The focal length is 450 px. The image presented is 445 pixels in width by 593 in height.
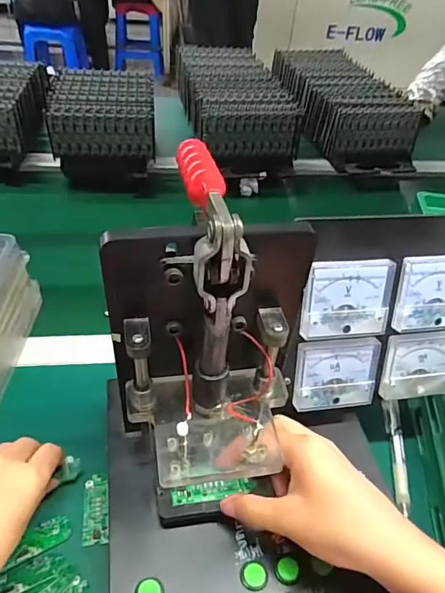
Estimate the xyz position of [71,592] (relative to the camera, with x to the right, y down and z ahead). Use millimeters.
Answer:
(-111, 217, 311)

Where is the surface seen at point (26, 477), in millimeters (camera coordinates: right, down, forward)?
(-136, 126, 301)

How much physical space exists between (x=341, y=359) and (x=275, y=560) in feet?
0.513

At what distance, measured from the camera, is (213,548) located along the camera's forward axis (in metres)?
0.300

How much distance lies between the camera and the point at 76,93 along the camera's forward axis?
2.546 ft

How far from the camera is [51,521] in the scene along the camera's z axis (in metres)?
0.351

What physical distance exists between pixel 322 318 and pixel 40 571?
284 millimetres

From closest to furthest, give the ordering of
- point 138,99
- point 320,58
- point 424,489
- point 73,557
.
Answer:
1. point 73,557
2. point 424,489
3. point 138,99
4. point 320,58

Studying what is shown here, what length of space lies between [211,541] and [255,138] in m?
0.667

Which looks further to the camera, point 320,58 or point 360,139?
point 320,58

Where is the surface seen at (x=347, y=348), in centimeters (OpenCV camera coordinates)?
(9.8, 4.2, 35.6)

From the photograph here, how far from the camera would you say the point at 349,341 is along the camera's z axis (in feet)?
1.161

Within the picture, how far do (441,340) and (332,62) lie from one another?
0.850 meters

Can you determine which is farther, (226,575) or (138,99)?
(138,99)

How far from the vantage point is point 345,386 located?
14.20 inches

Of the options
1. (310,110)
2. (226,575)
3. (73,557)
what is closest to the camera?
(226,575)

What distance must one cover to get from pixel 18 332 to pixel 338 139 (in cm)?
63.9

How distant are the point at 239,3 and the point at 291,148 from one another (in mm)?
1789

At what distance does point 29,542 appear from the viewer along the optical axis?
0.336m

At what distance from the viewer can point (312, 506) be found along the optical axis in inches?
10.21

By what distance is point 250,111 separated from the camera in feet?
2.584

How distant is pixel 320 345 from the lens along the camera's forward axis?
346 millimetres
